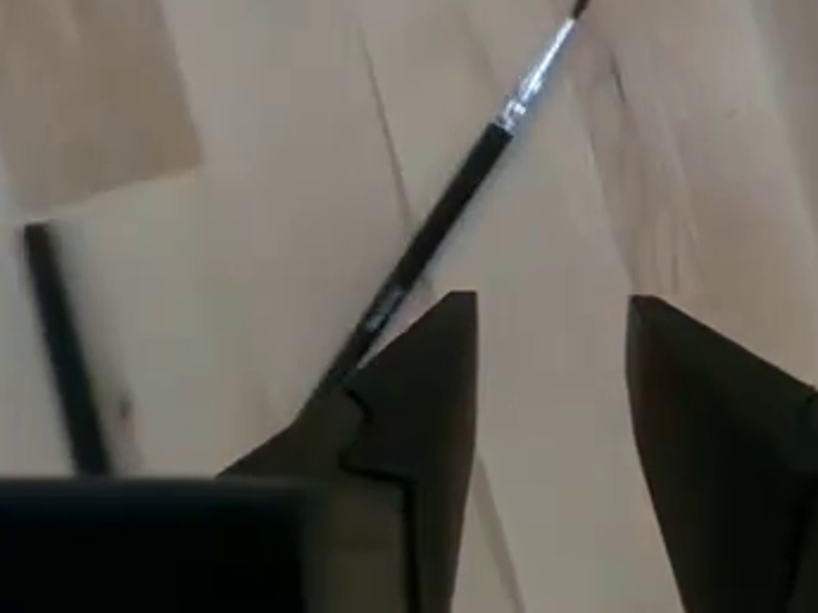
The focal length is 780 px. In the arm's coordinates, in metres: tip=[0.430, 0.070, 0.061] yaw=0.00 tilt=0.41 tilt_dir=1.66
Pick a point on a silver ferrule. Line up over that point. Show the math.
Silver ferrule: at (531, 86)
Going straight down, the gripper lands at: (539, 289)
Error right in the image ≈ -0.002 m
Error up in the image ≈ 0.047 m
Image right, in the arm's axes = (cos(yaw), sin(yaw)) = (cos(0.00), sin(0.00)) = (1.000, 0.000)
Image up, in the arm's axes = (-sin(yaw), cos(yaw)) = (0.000, 1.000)
Move = error right · image right + error up · image up = -0.002 · (1.000, 0.000) + 0.047 · (0.000, 1.000) = (-0.002, 0.047) m
New position = tip + move = (0.430, 0.070) + (-0.002, 0.047) = (0.428, 0.117) m
Length of the move = √((-0.002)² + 0.047²) = 0.047 m
Lined up before moving (within 0.02 m)? 0.047 ≥ 0.02, so no
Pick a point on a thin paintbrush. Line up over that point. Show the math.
Thin paintbrush: at (505, 129)
Going straight down, the gripper lands at: (539, 289)
Error right in the image ≈ -0.009 m
Error up in the image ≈ 0.037 m
Image right, in the arm's axes = (cos(yaw), sin(yaw)) = (cos(0.00), sin(0.00)) = (1.000, 0.000)
Image up, in the arm's axes = (-sin(yaw), cos(yaw)) = (0.000, 1.000)
Move = error right · image right + error up · image up = -0.009 · (1.000, 0.000) + 0.037 · (0.000, 1.000) = (-0.009, 0.037) m
New position = tip + move = (0.430, 0.070) + (-0.009, 0.037) = (0.421, 0.107) m
Length of the move = √((-0.009)² + 0.037²) = 0.038 m
Lined up before moving (within 0.02 m)? 0.038 ≥ 0.02, so no
